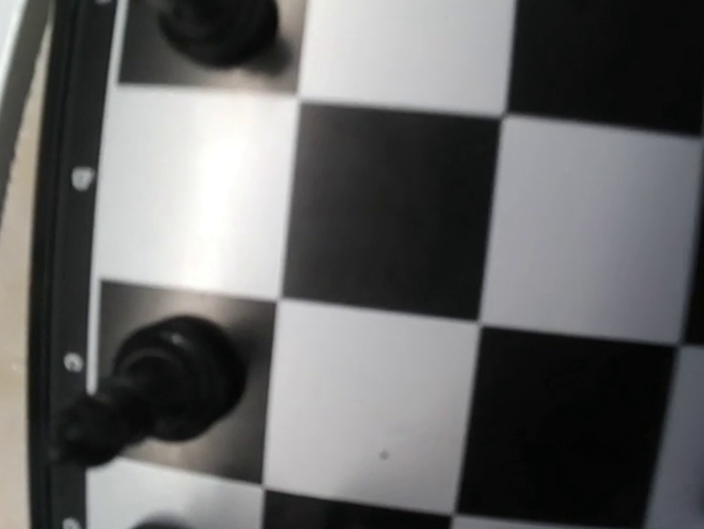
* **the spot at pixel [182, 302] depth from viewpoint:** 0.109 metres
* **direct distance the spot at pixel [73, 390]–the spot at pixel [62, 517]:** 0.026 metres
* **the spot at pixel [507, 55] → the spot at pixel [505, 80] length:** 0.004 metres
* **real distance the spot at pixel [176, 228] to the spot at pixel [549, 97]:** 0.062 metres
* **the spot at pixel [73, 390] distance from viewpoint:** 0.113 metres
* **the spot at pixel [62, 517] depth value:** 0.116 metres
